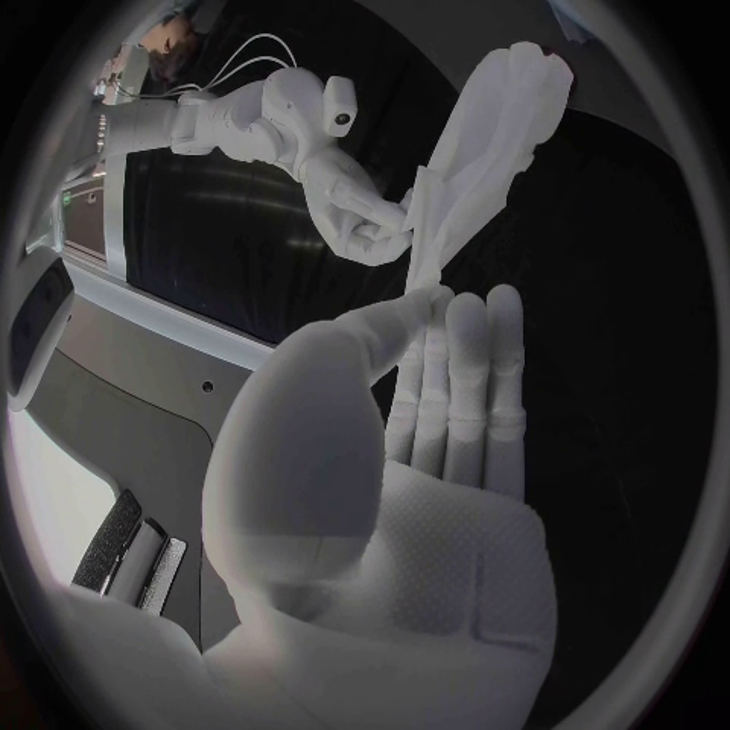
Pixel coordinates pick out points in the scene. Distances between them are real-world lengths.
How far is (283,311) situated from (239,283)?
1.148 feet

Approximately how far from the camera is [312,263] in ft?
3.908

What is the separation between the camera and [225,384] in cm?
121.2

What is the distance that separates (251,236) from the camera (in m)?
1.002

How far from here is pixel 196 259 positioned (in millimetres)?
995

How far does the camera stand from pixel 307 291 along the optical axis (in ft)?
4.315

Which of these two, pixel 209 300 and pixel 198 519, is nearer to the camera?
pixel 198 519

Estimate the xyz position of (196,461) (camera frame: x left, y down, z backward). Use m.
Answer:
(0.952, 0.424, -0.881)

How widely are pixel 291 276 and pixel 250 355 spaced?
0.602 m

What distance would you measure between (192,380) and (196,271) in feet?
1.916

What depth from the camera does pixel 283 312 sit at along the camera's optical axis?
140.5cm

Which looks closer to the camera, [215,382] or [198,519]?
[198,519]

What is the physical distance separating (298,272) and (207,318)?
2.706 ft

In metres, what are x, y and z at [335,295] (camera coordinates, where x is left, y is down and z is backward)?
(0.215, -0.389, -1.367)

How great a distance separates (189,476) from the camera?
0.814m

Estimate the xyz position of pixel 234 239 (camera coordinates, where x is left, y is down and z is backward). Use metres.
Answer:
(0.779, -0.604, -0.988)

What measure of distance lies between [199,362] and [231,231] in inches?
28.51

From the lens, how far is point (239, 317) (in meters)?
1.371

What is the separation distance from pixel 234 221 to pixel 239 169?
0.245 m

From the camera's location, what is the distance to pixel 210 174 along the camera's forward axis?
2.334ft
